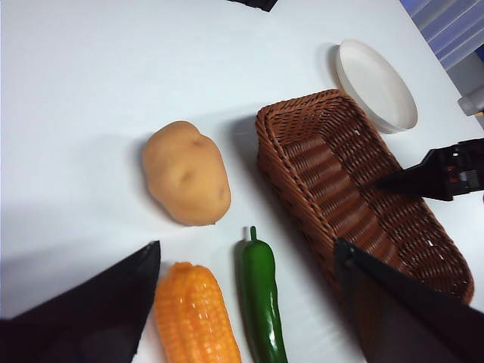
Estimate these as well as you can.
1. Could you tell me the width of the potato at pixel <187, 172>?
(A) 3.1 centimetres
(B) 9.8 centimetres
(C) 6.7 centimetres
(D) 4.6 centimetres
(C) 6.7 centimetres
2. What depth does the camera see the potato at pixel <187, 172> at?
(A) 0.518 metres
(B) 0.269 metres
(B) 0.269 metres
